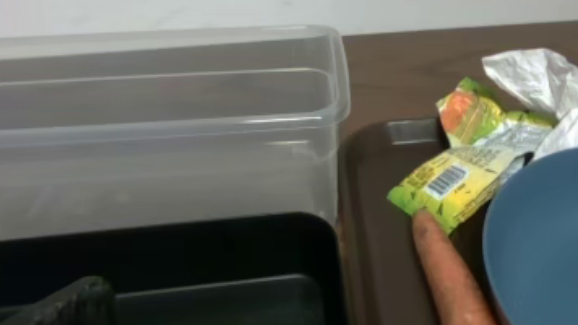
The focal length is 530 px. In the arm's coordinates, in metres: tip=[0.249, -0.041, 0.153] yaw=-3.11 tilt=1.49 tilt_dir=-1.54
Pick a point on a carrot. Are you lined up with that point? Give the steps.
Carrot: at (463, 309)
Spot straight below the gripper: below the image
Gap right in the image ≈ 0.048 m
Gap up in the image ≈ 0.109 m
Image right, in the arm's axes = (cos(yaw), sin(yaw)) = (cos(-3.11), sin(-3.11)) = (-1.000, -0.032)
Image up, in the arm's axes = (-sin(yaw), cos(yaw)) = (0.032, -1.000)
Move = gap right · image right + gap up · image up = 0.048 · (-1.000, -0.032) + 0.109 · (0.032, -1.000) = (-0.045, -0.111) m
Goal = tip + move = (0.249, -0.041) + (-0.045, -0.111) = (0.204, -0.152) m
Length of the move = √((-0.045)² + (-0.111)²) = 0.120 m
Lined up (within 0.02 m)? 0.120 ≥ 0.02, so no
